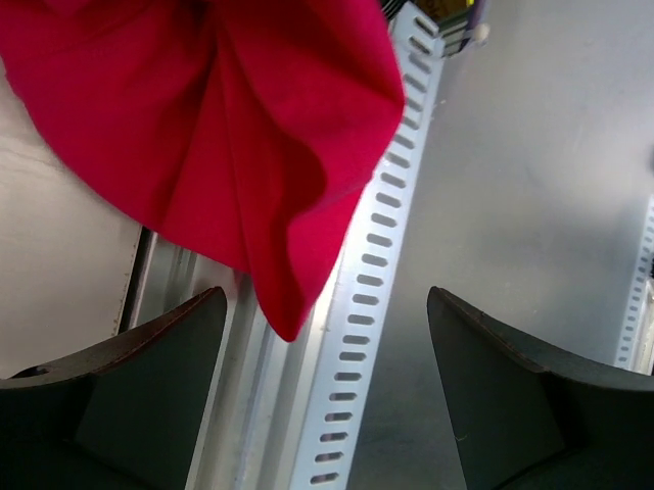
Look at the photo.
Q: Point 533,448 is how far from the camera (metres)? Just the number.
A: 0.074
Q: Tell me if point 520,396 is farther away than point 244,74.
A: no
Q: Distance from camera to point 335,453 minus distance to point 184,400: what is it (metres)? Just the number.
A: 0.100
